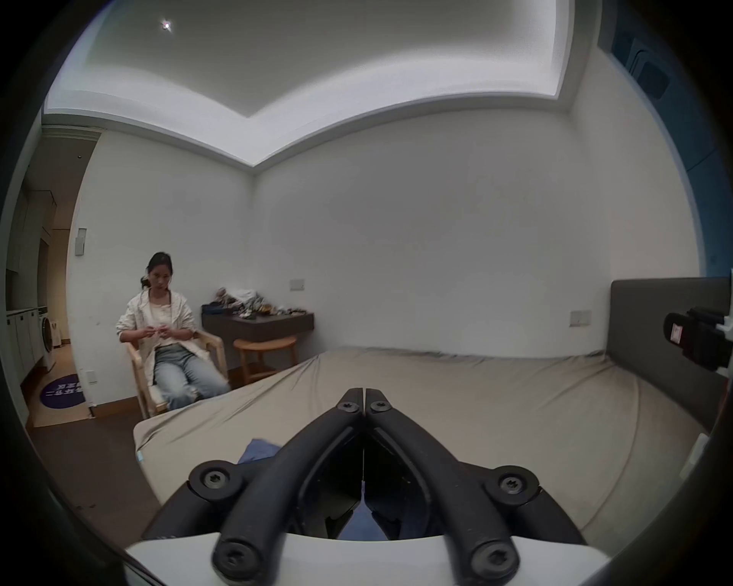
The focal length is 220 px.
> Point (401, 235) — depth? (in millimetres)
1469 mm.
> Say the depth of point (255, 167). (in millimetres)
Around 2010 mm.
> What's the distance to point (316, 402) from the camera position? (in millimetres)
Around 801 mm.
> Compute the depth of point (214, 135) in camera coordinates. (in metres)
Approximately 1.509 m.
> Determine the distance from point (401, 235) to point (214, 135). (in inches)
88.6 in or so.
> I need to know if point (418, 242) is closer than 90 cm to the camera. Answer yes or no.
no
